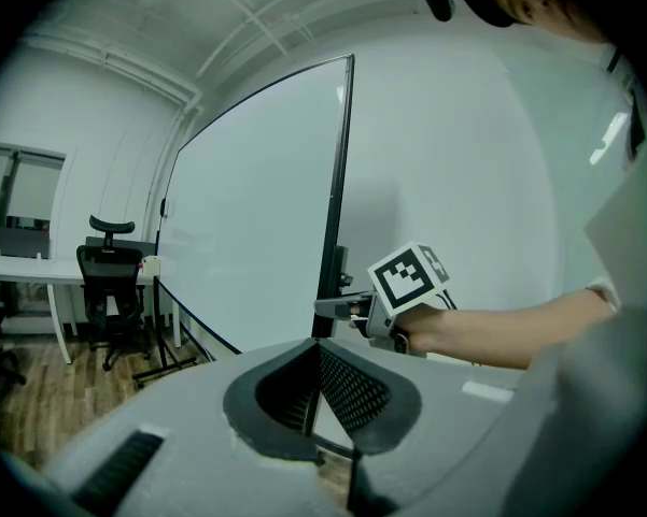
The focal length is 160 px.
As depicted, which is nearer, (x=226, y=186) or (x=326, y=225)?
(x=326, y=225)

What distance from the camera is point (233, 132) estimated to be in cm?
46.4

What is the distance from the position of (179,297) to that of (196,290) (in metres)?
0.206

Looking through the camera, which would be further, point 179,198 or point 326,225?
point 179,198

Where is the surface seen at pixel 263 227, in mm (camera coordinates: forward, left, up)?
(356, 138, 72)

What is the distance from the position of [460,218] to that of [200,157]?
111.3 cm

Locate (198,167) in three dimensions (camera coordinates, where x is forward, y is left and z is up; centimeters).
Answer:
(56.4, 55.7, 41.7)

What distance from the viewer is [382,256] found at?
1.994 ft

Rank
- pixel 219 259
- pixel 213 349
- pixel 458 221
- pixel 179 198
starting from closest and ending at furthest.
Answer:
pixel 219 259 < pixel 458 221 < pixel 179 198 < pixel 213 349

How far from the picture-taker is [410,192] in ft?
1.882

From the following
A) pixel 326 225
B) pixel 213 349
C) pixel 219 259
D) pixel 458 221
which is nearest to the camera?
pixel 326 225

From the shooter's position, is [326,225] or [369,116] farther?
[369,116]

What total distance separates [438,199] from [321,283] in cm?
57.1

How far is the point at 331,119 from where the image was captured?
29.7cm

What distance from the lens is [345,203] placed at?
2.253 feet

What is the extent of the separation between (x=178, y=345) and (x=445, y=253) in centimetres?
218.2

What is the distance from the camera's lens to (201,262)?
477 millimetres

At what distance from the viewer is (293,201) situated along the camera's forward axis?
1.059 feet

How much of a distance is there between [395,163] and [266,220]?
23.21 inches

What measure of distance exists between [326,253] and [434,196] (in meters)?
0.541

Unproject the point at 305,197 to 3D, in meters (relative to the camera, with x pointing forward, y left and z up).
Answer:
(0.311, 0.036, 0.122)

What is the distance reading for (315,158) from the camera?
30.6 centimetres

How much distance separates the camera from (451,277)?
496 mm
